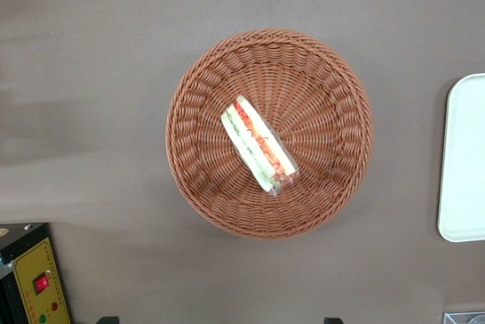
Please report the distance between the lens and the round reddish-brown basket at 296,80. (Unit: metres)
0.501 metres
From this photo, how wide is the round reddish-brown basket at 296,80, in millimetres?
286 millimetres
